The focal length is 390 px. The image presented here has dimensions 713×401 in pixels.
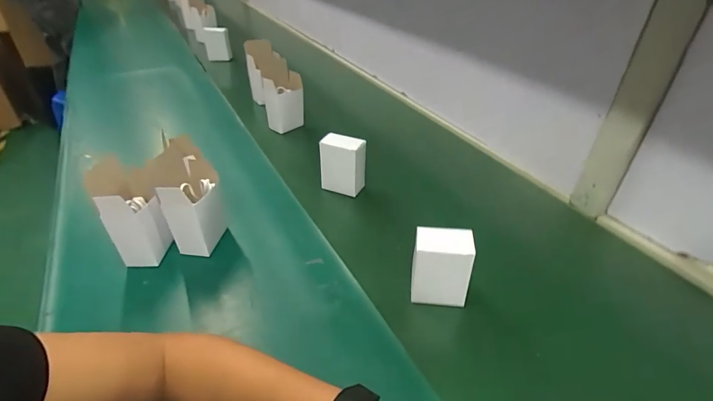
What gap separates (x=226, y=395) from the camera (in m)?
0.316

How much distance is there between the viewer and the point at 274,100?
0.918m

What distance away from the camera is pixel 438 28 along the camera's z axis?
1.373 meters

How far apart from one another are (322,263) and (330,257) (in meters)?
0.013

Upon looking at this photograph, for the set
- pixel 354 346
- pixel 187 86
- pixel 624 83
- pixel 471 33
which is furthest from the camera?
pixel 471 33

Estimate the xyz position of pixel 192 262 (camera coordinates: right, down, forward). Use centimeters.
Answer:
(-22.3, 8.5, 52.4)

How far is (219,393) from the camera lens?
31.8 centimetres

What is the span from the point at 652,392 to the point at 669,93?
1.224 ft

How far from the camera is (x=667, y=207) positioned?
550 millimetres

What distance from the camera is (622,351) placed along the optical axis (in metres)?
0.479

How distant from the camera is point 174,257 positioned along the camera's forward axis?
1.714 feet

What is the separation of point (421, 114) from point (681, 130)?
512mm

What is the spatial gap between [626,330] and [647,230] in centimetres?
17.9

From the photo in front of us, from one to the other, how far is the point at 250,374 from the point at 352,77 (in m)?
1.083

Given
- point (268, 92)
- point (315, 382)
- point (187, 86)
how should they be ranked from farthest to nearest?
point (187, 86)
point (268, 92)
point (315, 382)

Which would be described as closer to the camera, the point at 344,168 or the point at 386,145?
the point at 344,168

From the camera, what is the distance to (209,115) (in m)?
1.116

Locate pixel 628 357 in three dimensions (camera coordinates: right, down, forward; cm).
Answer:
(33.5, 19.4, 47.5)

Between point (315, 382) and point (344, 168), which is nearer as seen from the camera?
point (315, 382)

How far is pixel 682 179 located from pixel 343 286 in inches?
19.11

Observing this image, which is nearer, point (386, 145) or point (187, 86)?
point (386, 145)

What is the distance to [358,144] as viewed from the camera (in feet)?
2.047

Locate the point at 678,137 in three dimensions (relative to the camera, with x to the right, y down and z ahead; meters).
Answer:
(0.431, -0.084, 0.516)
